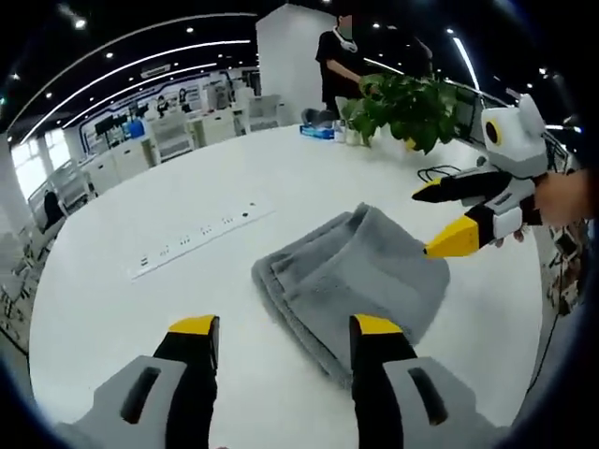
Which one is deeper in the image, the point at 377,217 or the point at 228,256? the point at 228,256
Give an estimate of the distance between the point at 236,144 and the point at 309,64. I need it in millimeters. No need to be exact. approx. 2286 millimetres
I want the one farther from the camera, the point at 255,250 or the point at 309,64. the point at 309,64
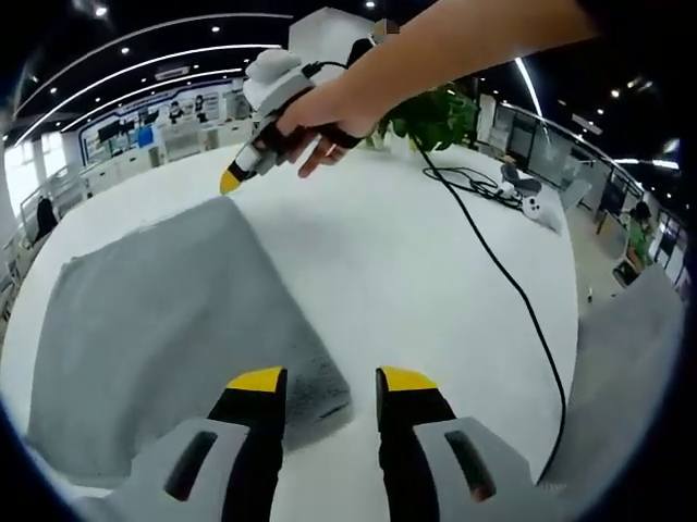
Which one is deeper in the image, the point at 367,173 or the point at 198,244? the point at 367,173
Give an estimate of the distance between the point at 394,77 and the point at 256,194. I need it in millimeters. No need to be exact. approx. 316 millimetres
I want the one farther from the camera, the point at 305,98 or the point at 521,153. the point at 521,153
